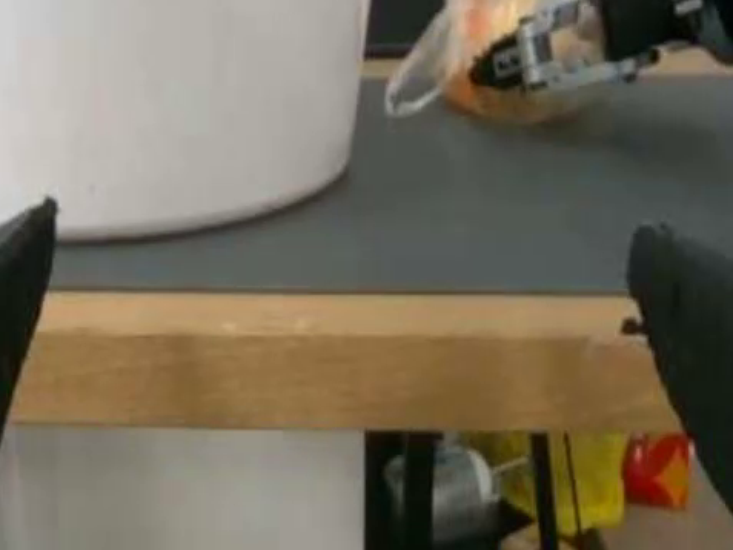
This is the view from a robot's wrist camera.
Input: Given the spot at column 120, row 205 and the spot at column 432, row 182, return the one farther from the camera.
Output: Ranking the spot at column 120, row 205 and the spot at column 432, row 182 by depth, the farther comes out as the spot at column 432, row 182.
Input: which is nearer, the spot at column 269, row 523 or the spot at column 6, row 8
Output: Checking the spot at column 269, row 523 against the spot at column 6, row 8, the one with less depth is the spot at column 6, row 8.
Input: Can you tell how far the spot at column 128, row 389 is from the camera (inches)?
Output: Seen from the camera, the spot at column 128, row 389 lies at a depth of 8.3 inches.
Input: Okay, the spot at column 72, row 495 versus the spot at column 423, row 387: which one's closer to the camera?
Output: Out of the spot at column 72, row 495 and the spot at column 423, row 387, closest to the camera is the spot at column 423, row 387.
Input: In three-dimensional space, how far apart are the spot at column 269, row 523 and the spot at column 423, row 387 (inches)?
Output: The Euclidean distance from the spot at column 269, row 523 to the spot at column 423, row 387 measures 33.0 inches.
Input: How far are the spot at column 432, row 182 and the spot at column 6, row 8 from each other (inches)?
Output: distance from the spot at column 432, row 182 to the spot at column 6, row 8 is roughly 7.2 inches
